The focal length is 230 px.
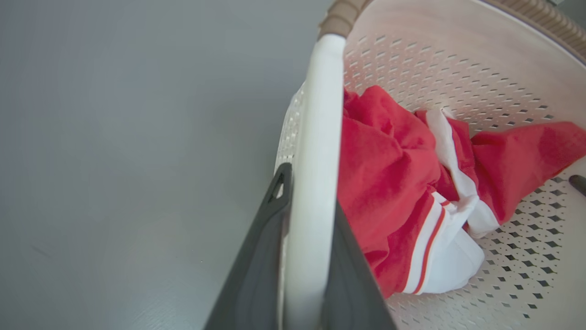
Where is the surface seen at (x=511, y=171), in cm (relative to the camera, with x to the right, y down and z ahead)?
(17.9, 1.1, 17.4)

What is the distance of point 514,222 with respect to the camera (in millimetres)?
197

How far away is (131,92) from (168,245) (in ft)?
0.475

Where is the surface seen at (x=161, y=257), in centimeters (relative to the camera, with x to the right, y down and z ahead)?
(-11.6, 8.9, 19.4)

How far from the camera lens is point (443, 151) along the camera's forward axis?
175 mm

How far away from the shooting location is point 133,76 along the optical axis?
0.668ft

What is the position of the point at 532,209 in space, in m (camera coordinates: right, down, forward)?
(0.217, 0.047, 0.188)

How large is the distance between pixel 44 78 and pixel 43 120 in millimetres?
39

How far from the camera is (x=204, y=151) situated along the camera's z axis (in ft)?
0.701

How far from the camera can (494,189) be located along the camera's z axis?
18.3 cm

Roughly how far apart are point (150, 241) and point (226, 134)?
4.62 inches

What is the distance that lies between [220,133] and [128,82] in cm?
9.5

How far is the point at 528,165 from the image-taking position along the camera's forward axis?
17.2cm

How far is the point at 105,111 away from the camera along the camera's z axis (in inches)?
7.66

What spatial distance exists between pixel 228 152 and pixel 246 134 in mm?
25

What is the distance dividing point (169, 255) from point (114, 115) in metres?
0.135

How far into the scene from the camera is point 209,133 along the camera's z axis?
8.52 inches

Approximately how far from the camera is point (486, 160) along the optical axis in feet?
0.610
